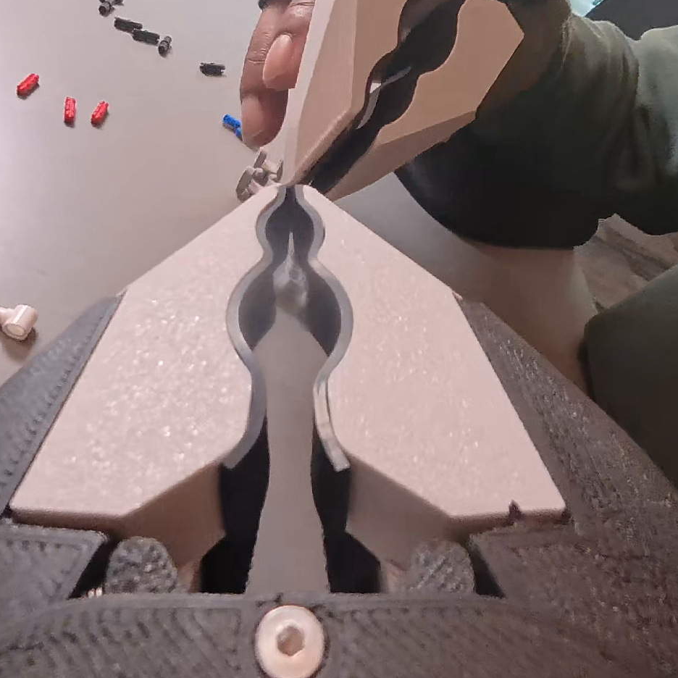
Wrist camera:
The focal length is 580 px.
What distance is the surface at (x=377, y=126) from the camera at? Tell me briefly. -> Estimated at 15.2 cm.
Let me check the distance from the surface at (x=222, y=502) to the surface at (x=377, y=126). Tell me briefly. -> Looks like 11.3 cm.
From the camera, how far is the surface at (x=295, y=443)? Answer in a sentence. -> It's 20.9 cm away.
